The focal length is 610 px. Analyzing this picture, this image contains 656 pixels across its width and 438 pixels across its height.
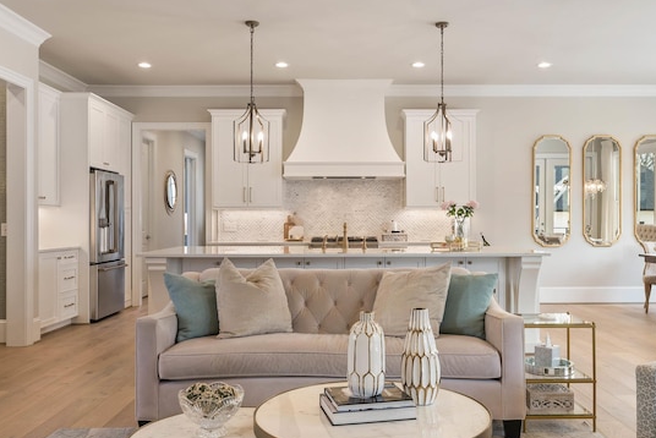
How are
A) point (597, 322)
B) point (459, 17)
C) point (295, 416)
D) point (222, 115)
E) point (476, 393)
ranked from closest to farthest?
point (295, 416) → point (476, 393) → point (459, 17) → point (597, 322) → point (222, 115)

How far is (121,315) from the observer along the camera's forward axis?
7.14 m

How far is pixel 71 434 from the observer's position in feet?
10.5

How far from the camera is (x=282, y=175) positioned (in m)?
7.61

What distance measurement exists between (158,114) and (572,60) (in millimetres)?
5058

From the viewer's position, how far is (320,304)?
361 centimetres

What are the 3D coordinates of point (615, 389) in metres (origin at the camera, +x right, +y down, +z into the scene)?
(1.86, 1.10, 3.91)

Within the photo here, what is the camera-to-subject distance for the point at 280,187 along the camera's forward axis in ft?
24.9

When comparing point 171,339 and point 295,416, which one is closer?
point 295,416

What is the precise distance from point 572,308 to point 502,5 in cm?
407

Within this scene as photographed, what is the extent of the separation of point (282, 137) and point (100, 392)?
171 inches

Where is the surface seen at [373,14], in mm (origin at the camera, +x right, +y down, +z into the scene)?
(381, -1700, 5013)

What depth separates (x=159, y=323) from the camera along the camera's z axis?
10.3ft

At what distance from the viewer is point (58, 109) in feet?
21.3

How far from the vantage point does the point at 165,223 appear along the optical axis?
9.40 metres

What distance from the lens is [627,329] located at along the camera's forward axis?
233 inches

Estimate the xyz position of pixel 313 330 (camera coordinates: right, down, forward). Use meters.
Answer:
(-0.08, 0.65, 3.54)

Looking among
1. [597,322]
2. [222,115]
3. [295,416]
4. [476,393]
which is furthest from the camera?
[222,115]

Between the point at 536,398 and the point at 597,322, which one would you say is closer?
the point at 536,398

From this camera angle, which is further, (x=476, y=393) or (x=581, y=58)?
(x=581, y=58)

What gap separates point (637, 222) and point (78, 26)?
269 inches

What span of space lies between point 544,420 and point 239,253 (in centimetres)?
257

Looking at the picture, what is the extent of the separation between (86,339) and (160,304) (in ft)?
4.45
